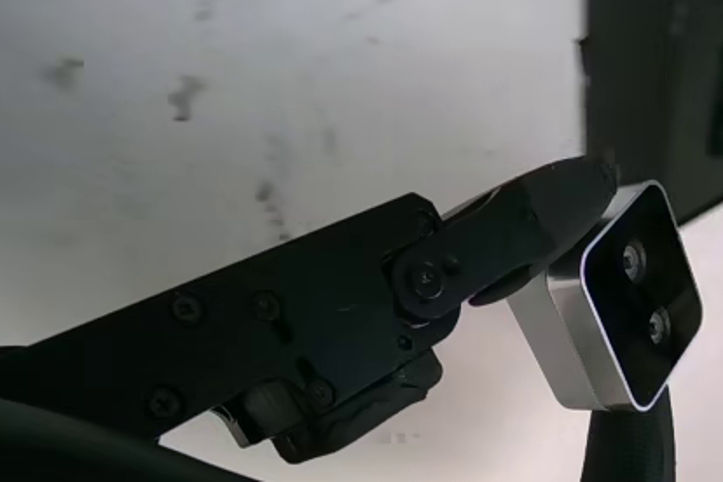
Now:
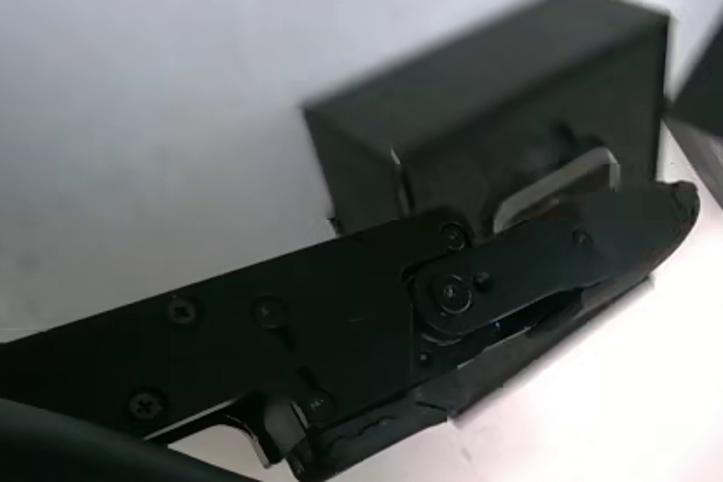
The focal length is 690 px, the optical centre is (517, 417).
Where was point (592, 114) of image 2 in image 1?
out of view
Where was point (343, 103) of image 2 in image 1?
out of view
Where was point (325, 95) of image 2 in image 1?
out of view
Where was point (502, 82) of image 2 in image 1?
out of view
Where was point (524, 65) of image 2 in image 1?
out of view
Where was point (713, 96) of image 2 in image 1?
out of view
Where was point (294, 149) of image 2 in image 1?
out of view
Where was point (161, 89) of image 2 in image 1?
out of view
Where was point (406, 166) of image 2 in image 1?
out of view
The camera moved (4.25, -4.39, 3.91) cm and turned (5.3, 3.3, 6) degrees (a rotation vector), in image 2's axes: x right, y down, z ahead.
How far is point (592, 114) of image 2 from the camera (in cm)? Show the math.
Match in image 1: out of view, so can't triangulate
Depth ≈ 16.3 cm
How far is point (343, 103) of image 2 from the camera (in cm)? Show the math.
Match in image 1: out of view, so can't triangulate
Depth ≈ 14.9 cm
